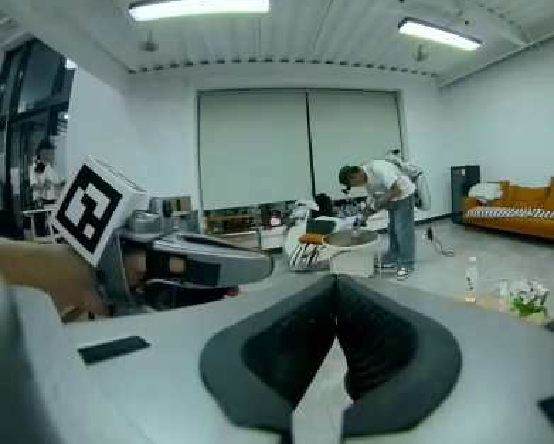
Question: Pixel column 183, row 54 and pixel column 421, row 14: which is further from the camera?
Answer: pixel column 183, row 54

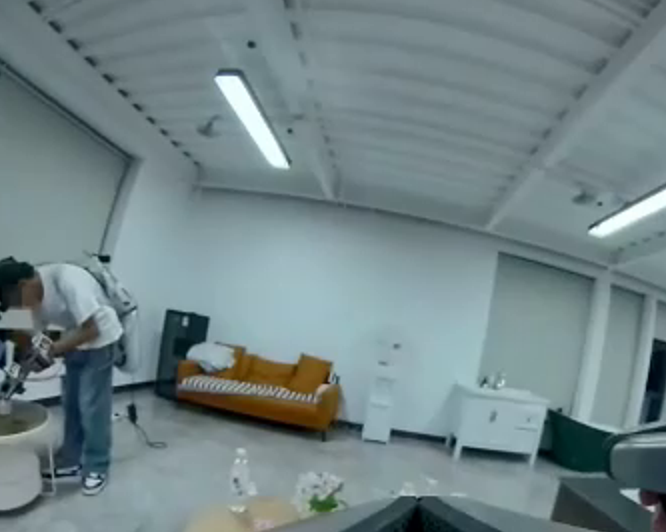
Question: Pixel column 651, row 127 and pixel column 199, row 129: which is further from the camera?
Answer: pixel column 199, row 129

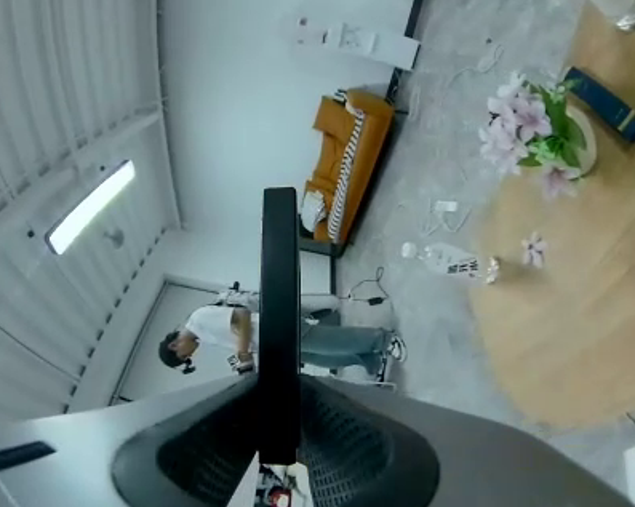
Question: Pixel column 227, row 215 and pixel column 69, row 157: which is further from the camera?
Answer: pixel column 227, row 215

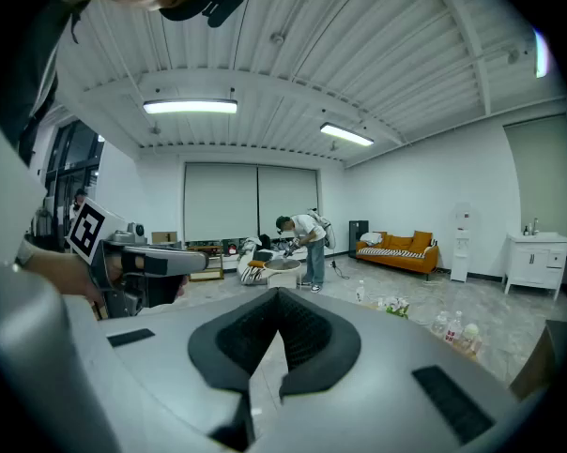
Question: Pixel column 341, row 188 and pixel column 346, row 296: which is further from the camera?
Answer: pixel column 341, row 188

